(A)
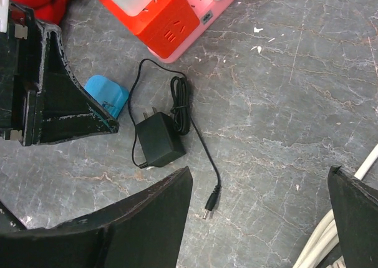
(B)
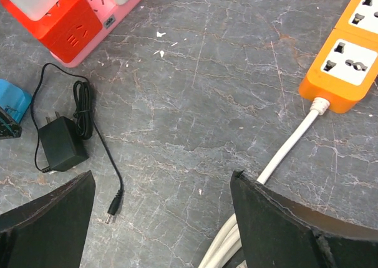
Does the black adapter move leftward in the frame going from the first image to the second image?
yes
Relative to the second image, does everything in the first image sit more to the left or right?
right
